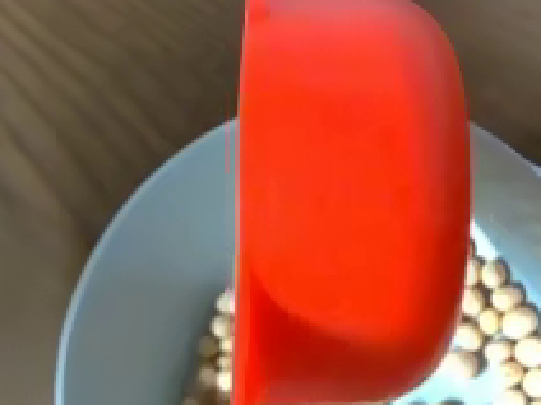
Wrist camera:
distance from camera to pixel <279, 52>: 100 mm.
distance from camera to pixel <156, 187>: 201 mm.
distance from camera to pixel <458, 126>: 101 mm.
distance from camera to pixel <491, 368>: 192 mm.
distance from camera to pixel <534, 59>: 266 mm.
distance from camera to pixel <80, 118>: 335 mm.
